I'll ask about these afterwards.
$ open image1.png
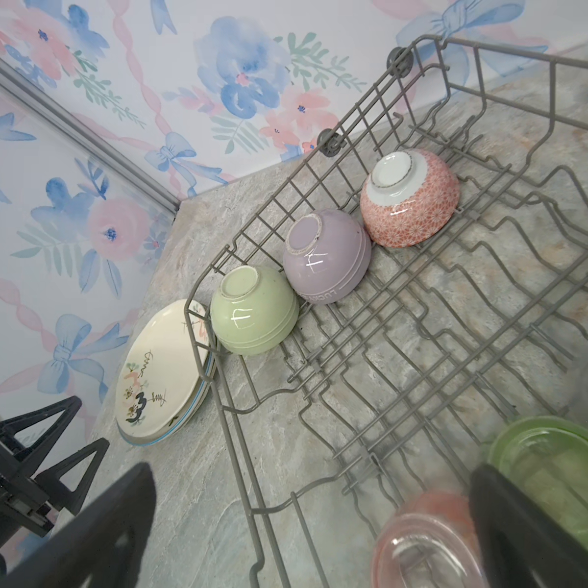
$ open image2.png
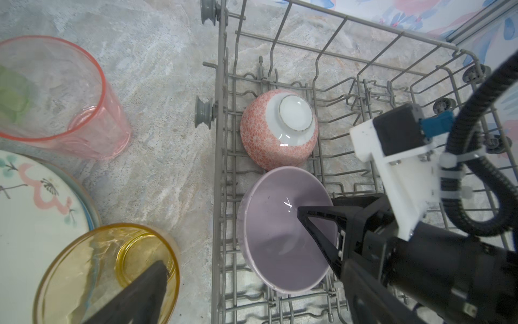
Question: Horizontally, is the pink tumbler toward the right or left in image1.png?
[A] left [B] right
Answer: B

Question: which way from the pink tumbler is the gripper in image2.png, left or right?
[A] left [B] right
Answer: B

